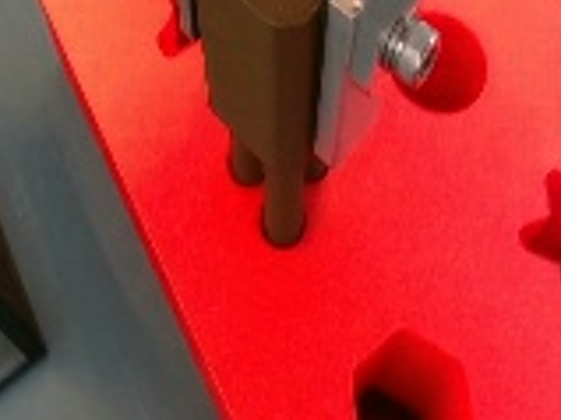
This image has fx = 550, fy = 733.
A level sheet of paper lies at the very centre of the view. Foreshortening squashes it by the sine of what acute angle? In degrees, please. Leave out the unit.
63
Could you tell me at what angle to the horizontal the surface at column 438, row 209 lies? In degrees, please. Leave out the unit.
0
